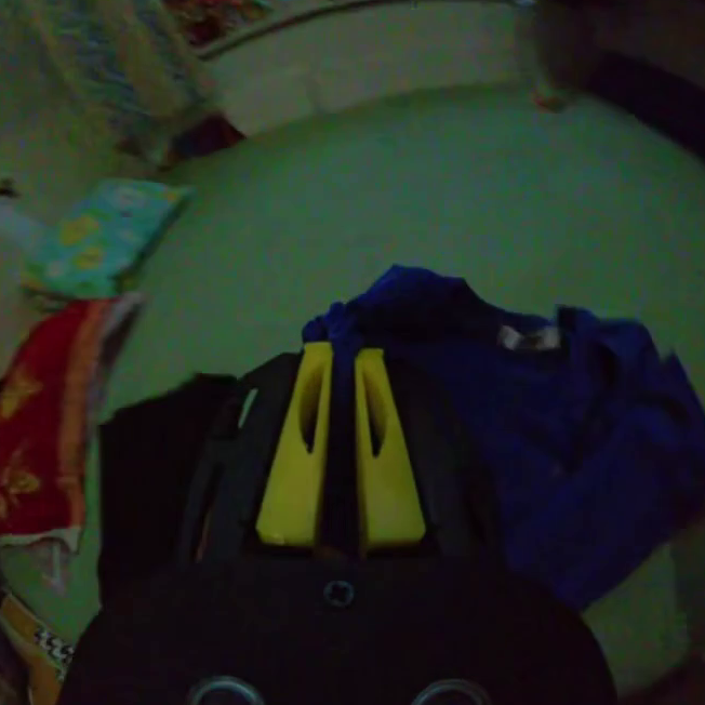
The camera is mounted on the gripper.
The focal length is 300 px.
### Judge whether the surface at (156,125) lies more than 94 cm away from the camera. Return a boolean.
true

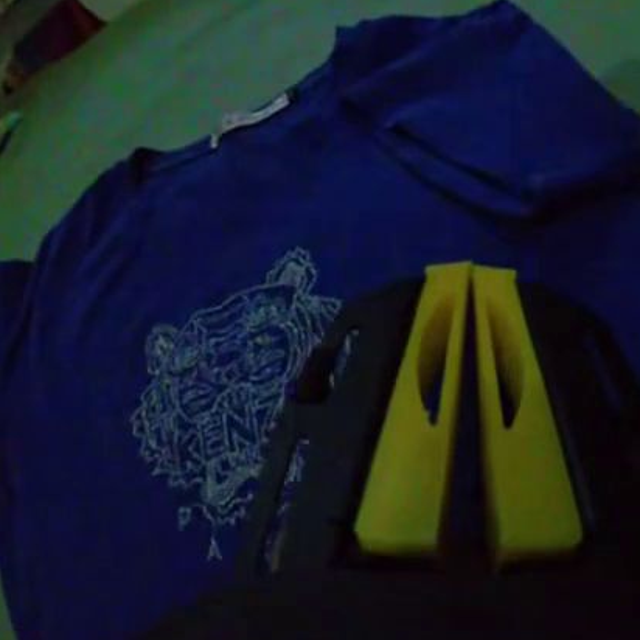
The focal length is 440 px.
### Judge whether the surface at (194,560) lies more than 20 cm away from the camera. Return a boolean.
true

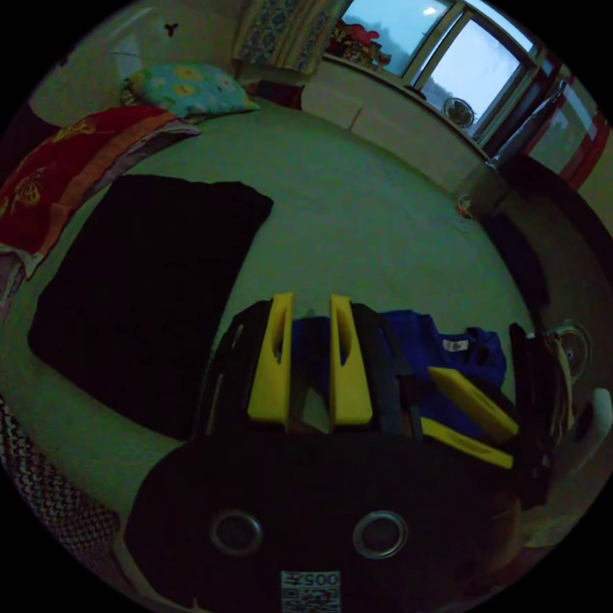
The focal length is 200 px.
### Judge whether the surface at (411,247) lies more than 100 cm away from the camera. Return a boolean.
false

